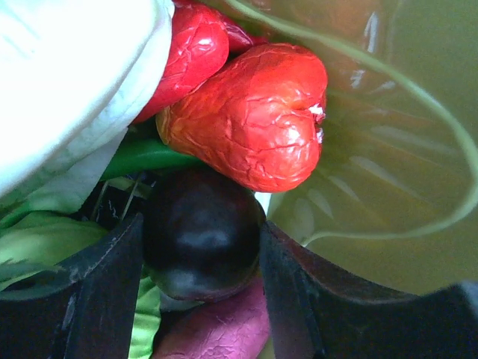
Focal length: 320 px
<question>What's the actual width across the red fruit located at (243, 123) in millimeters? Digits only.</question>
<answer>54</answer>
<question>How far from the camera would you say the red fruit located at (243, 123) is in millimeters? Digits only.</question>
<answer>111</answer>
